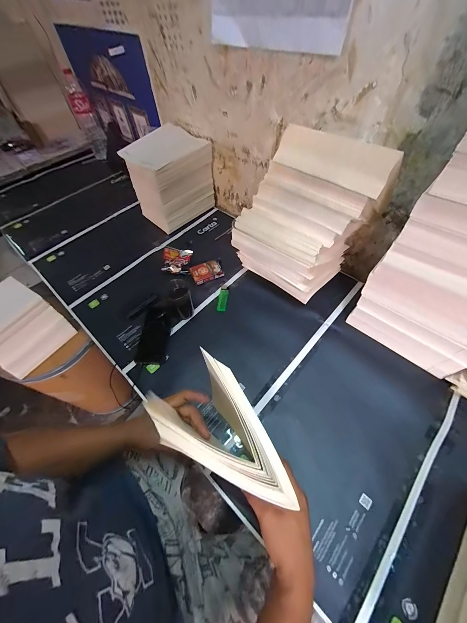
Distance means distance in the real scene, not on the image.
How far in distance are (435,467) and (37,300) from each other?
3.613 ft

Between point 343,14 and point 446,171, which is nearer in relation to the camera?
point 446,171

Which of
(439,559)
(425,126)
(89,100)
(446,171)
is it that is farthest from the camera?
(89,100)

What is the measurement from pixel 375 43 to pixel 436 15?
77mm

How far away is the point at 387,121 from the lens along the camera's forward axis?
42.7cm

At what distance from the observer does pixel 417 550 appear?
0.358 metres

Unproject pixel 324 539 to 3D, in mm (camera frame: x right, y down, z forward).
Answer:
(143, 361, 373)

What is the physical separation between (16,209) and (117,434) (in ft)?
3.822

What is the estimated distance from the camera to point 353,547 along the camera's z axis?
366 millimetres

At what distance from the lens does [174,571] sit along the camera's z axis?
364mm

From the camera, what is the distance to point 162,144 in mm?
741

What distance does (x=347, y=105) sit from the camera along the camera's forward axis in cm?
44.9

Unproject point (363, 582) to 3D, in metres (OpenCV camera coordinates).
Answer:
(0.191, 0.395, 0.345)

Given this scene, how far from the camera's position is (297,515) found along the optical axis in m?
0.309

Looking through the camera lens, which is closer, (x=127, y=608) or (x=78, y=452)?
(x=127, y=608)

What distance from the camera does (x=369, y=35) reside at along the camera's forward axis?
376 millimetres

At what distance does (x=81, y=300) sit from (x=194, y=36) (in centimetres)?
72.1

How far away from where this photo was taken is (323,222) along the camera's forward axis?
0.466 metres

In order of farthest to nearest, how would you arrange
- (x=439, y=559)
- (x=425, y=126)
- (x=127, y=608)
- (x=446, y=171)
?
1. (x=425, y=126)
2. (x=439, y=559)
3. (x=446, y=171)
4. (x=127, y=608)

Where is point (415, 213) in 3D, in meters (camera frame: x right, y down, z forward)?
(0.259, -0.139, 0.335)

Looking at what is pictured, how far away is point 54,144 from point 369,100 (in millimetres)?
1436

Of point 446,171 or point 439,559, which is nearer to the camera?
point 446,171

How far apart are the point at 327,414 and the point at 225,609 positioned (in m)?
0.344
